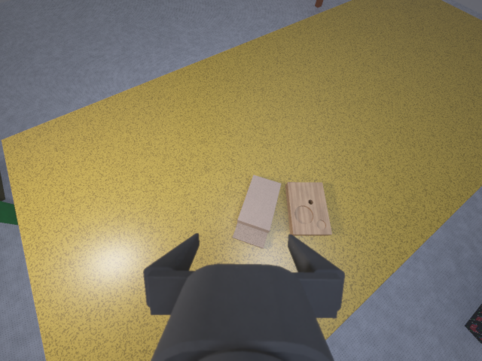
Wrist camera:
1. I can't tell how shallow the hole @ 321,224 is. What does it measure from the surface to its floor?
Around 0.4 cm.
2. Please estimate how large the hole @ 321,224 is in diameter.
Around 2.2 cm.
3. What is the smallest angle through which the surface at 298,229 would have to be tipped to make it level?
Around 0 deg.
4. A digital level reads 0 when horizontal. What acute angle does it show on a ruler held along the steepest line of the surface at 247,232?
Around 0 deg.
